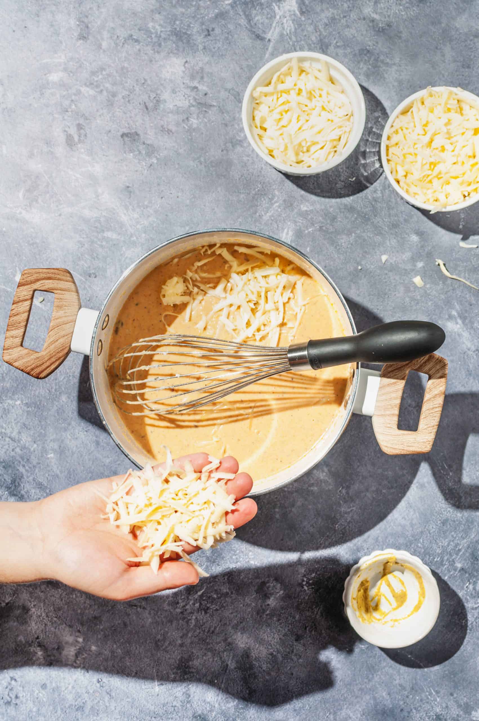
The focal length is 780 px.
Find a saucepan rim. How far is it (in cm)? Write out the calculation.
Position in the image: (275, 241)
Opposite edges: (115, 284), (352, 401)
Apparent size = sqrt((352 - 115)^2 + (401 - 284)^2) = 264 px
Actual size ≈ 21.1 cm
Distance from the camera = focal length * actual size / apparent size = 780 * 21.1 / 264 = 62.3 cm
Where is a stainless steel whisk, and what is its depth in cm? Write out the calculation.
Position in the image: (247, 364)
Opposite edges: (114, 384), (443, 335)
Apparent size = sqrt((443 - 114)^2 + (384 - 335)^2) = 333 px
Actual size ≈ 27.9 cm
Distance from the camera = focal length * actual size / apparent size = 780 * 27.9 / 333 = 65.4 cm
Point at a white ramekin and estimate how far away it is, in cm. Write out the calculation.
Position in the image: (338, 77)
Opposite edges: (243, 102), (364, 112)
Apparent size = sqrt((364 - 243)^2 + (112 - 102)^2) = 121 px
Actual size ≈ 10.6 cm
Distance from the camera = focal length * actual size / apparent size = 780 * 10.6 / 121 = 68.3 cm
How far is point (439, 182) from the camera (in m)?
0.683
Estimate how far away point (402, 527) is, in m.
0.714
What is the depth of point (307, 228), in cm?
71.1
